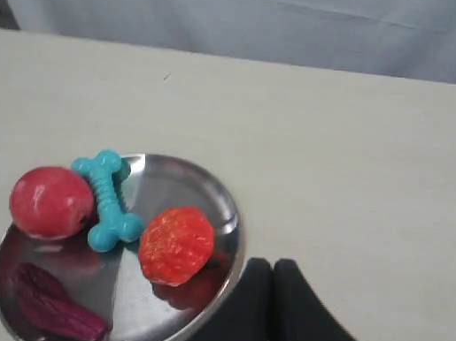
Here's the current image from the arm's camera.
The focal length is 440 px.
(1) Is the width of the orange knobbly ball smaller than 100 millimetres?
Solution: yep
(2) Using the silver plate at 193,177 as the anchor, which vertical direction in the image is the orange knobbly ball? Answer up or down.
Solution: down
(3) right or left: where does the silver plate at 193,177 have to go to get to the turquoise bone?
Solution: left
